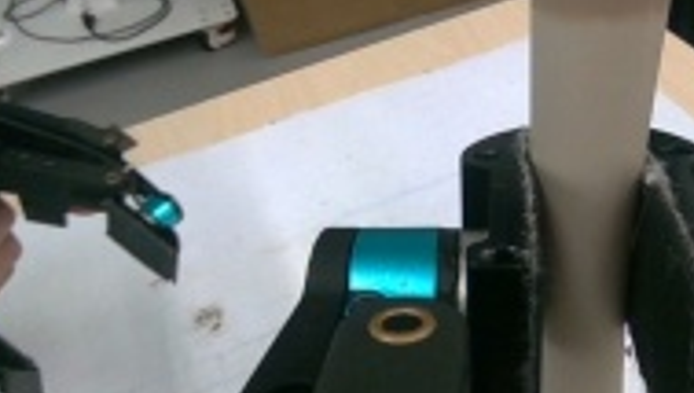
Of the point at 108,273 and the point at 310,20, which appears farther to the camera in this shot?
the point at 310,20

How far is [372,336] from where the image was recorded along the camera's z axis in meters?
0.068

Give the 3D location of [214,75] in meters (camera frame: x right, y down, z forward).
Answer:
(-0.307, -0.294, 2.004)

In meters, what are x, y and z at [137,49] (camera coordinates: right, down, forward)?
(-0.531, -0.386, 2.200)

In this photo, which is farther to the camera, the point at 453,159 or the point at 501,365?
the point at 453,159

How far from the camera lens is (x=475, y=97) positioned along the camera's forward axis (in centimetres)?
59.2

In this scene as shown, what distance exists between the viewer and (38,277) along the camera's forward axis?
551 mm

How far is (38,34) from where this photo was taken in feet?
7.182

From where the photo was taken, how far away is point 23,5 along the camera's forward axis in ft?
7.767

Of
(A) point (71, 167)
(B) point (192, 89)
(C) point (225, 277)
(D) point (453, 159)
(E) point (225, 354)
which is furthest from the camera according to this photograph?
(B) point (192, 89)

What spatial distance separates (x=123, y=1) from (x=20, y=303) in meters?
1.829

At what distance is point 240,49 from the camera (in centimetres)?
207.5

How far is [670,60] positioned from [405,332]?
590 millimetres

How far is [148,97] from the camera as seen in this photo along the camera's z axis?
6.514 ft

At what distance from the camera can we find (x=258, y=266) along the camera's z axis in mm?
507

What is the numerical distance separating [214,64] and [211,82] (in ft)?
0.260

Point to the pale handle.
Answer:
[596,5]

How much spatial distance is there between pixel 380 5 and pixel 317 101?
142.3 centimetres
